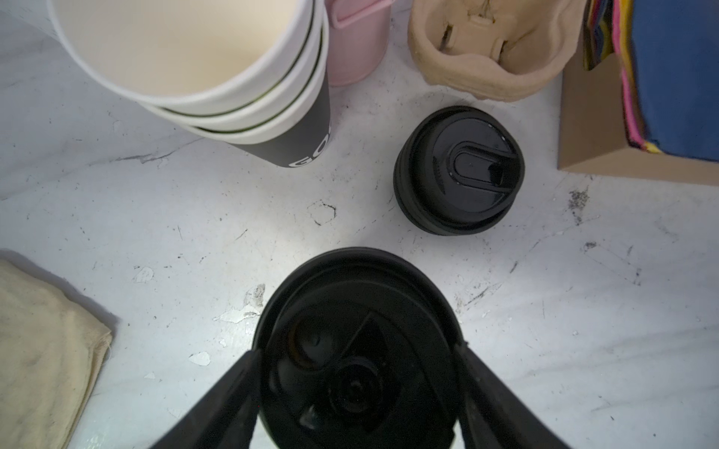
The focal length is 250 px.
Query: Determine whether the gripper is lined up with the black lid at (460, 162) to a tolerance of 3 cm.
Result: Nope.
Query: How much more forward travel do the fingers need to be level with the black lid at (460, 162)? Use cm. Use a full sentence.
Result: Depth-wise, along the approach, the black lid at (460, 162) lies in front of the fingers by 11.1 cm.
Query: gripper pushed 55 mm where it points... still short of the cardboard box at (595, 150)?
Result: Yep.
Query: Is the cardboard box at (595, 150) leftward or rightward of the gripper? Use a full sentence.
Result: To bring the tool in line with the cardboard box at (595, 150), nudge it right.
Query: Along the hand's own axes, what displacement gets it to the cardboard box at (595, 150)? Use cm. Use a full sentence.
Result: Using the gripper's own axes, the move from the fingertips to the cardboard box at (595, 150) is 16.9 cm right, 4.9 cm up and 11.8 cm forward.
